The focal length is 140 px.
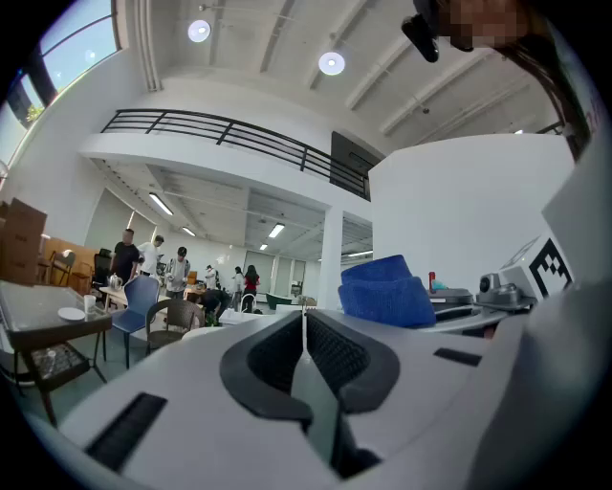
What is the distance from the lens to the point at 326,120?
2.975 meters

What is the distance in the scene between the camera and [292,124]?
2741 mm

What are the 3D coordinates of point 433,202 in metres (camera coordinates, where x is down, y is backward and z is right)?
(-0.610, -1.693, 1.933)

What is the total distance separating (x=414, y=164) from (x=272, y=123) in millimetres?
2941

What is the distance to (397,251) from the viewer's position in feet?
6.971

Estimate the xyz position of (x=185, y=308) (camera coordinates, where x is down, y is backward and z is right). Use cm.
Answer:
(65.7, -112.6, -118.5)

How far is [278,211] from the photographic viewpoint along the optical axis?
3293mm

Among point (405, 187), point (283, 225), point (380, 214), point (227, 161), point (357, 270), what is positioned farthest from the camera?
point (283, 225)

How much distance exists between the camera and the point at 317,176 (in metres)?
2.612

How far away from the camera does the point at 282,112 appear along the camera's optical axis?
2.667m

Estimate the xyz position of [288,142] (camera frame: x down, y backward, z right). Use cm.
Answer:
(-198.5, -248.5, -32.1)

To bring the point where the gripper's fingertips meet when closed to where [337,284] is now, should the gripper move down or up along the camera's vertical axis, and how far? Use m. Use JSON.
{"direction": "down", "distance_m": 0.571}

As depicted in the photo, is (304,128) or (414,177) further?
(304,128)

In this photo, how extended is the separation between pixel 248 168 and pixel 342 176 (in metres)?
1.893

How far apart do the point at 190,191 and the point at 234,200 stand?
1085mm

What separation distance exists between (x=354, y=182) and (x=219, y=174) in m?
2.603

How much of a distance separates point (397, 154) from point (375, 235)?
1768 millimetres

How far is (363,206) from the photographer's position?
267.8cm

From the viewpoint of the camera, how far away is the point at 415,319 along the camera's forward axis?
0.348ft

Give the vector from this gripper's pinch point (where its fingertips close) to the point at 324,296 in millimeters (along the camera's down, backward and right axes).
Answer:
(712, -1878, 279)

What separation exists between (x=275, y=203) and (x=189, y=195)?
2164 mm

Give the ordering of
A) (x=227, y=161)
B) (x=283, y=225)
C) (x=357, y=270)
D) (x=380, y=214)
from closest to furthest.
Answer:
(x=357, y=270)
(x=227, y=161)
(x=380, y=214)
(x=283, y=225)

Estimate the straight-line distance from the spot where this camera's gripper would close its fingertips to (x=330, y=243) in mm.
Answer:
2126

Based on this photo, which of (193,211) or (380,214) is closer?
(380,214)

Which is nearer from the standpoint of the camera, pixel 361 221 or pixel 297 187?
pixel 297 187

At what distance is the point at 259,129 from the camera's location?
222.2 cm

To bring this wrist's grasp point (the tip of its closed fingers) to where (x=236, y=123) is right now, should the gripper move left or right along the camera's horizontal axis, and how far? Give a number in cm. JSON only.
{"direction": "left", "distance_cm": 126.2}
